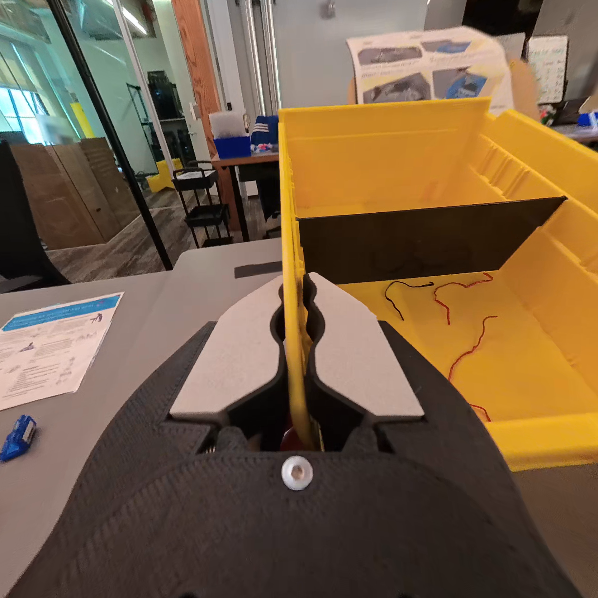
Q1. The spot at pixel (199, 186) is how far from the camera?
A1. About 69.3 in.

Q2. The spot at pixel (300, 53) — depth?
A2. About 136.7 in.

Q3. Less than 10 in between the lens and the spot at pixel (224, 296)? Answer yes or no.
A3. No.

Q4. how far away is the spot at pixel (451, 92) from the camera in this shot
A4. About 18.7 in.

